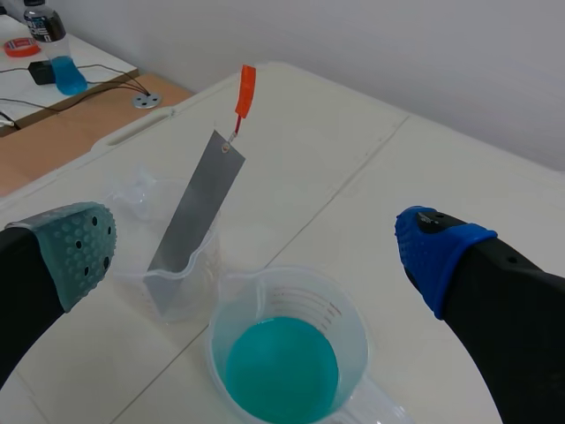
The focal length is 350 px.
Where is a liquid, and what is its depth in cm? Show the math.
Position in the image: (69, 79)
Edge pixels: (56, 80), (78, 69)
Size in the image = sqrt((78 - 56)^2 + (80 - 69)^2) = 25 px
Actual size ≈ 6.1 cm
Distance = focal length * actual size / size in the image = 350 * 6.1 / 25 = 85.4 cm
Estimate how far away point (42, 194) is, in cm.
37.3
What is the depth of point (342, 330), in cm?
23.6
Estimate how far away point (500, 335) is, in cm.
7.4
